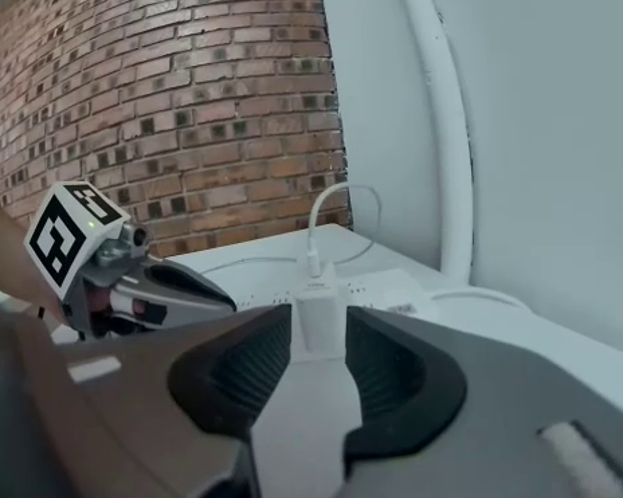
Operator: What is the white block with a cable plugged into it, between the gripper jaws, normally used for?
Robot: Charging electronic devices.
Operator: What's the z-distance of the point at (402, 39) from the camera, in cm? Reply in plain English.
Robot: Estimated at 19.9 centimeters.
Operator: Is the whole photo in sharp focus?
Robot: No, the image is somewhat soft, and parts close to the camera look blurry.
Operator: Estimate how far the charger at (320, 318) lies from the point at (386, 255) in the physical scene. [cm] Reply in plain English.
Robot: ~26.2 centimeters
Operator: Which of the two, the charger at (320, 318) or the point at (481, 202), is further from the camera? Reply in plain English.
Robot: My answer is the point at (481, 202).
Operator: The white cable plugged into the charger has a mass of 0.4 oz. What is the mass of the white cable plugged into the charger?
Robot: The white cable has a mass of 0.4 oz.
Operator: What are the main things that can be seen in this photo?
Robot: Gripper jaws, a white charger with a cable, a power strip, a second gripper with black-and-white markers, a brick wall and a white pipe.
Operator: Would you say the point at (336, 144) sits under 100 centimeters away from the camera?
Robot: Yes
